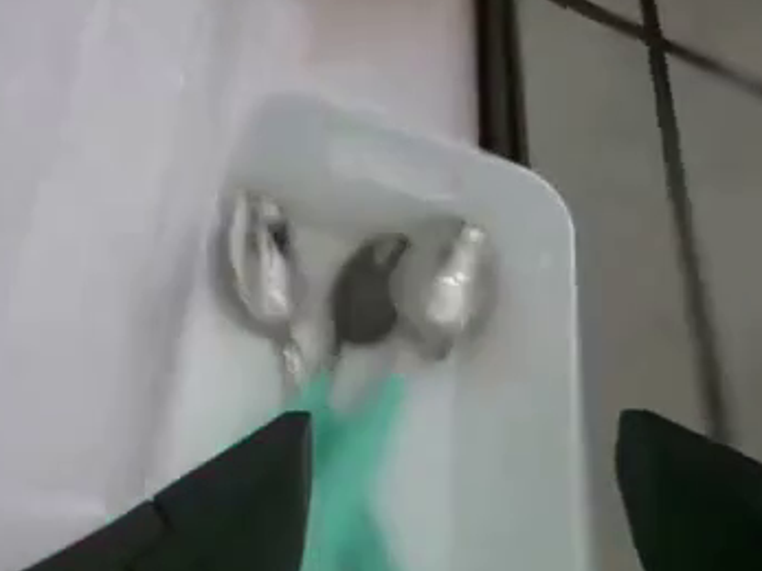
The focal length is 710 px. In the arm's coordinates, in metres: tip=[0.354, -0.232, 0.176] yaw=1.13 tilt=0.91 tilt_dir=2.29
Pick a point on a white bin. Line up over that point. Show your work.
White bin: at (543, 444)
Going straight down, the gripper lands at: (195, 563)
Gap right in the image: about 0.104 m
Gap up in the image: about 0.039 m
Image right, in the arm's axes = (cos(yaw), sin(yaw)) = (cos(1.13), sin(1.13)) = (0.427, 0.904)
Image up, in the arm's axes = (-sin(yaw), cos(yaw)) = (-0.904, 0.427)
Move = gap right * image right + gap up * image up = 0.104 * (0.427, 0.904) + 0.039 * (-0.904, 0.427) = (0.009, 0.111) m
New position = tip + move = (0.354, -0.232) + (0.009, 0.111) = (0.363, -0.121) m
Distance to move = sqrt(0.009^2 + 0.111^2) = 0.111 m
Already lined up (within 0.02 m)? 0.111 >= 0.02, so no
